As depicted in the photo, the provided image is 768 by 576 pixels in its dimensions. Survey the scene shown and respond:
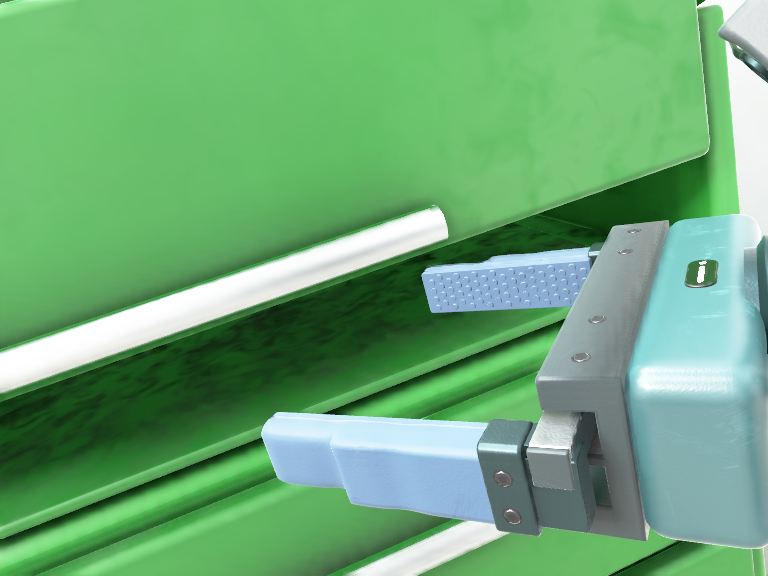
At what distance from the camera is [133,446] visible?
0.421 meters

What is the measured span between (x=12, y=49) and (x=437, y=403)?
1.030ft

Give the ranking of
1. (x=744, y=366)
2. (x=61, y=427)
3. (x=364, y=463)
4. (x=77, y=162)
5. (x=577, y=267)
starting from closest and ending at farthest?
1. (x=744, y=366)
2. (x=364, y=463)
3. (x=577, y=267)
4. (x=77, y=162)
5. (x=61, y=427)

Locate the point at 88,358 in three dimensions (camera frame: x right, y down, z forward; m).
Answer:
(-0.144, 0.034, 0.310)

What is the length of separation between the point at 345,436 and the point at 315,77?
0.224 meters

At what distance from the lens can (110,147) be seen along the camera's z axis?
315 millimetres

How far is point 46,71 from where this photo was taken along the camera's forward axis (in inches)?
11.80

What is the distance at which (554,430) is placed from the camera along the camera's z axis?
0.146m

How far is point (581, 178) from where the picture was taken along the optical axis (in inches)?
15.57

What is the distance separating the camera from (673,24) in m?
0.388

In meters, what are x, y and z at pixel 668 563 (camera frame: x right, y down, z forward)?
(0.227, 0.220, 0.506)

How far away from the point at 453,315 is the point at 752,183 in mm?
474

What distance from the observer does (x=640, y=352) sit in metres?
0.148

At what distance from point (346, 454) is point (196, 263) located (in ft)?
0.663

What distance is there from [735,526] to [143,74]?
1.000 ft

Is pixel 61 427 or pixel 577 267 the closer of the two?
pixel 577 267

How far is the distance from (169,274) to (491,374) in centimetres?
22.5

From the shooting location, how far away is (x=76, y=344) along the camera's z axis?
1.004 feet

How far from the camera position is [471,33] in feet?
1.159

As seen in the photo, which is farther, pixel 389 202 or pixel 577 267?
pixel 389 202

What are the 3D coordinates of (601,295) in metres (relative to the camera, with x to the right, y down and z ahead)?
(0.063, 0.002, 0.183)

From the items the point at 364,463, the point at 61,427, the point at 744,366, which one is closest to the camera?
the point at 744,366

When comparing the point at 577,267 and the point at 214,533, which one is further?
the point at 214,533
